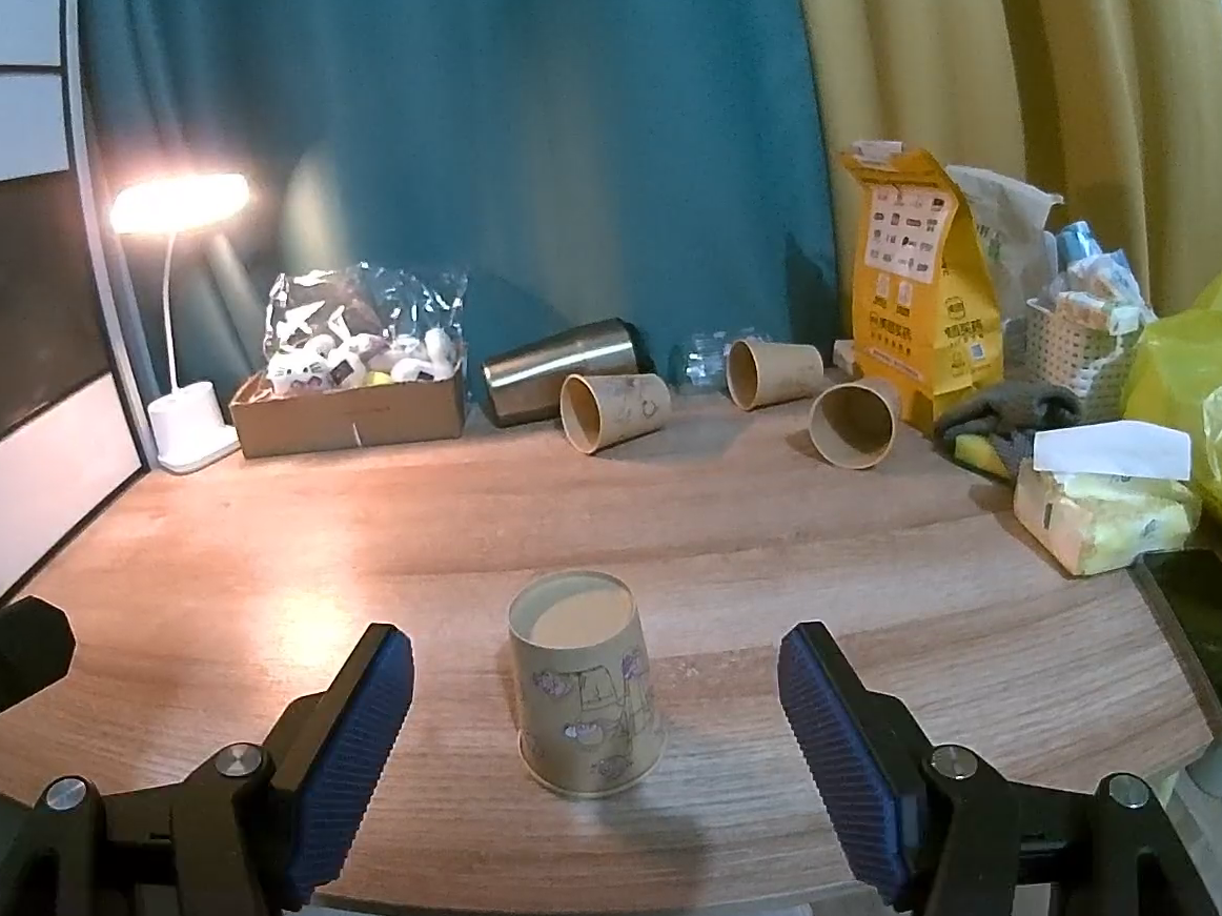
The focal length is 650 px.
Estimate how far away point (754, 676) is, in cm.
31.7
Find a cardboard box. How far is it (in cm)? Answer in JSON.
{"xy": [348, 403], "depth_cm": 61.9}
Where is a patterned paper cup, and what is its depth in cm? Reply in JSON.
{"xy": [590, 687], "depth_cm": 24.2}
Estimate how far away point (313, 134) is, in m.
0.591
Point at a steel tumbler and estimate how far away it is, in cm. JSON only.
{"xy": [550, 379], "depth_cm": 63.9}
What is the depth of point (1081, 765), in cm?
21.4
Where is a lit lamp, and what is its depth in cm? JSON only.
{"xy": [185, 214], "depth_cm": 54.4}
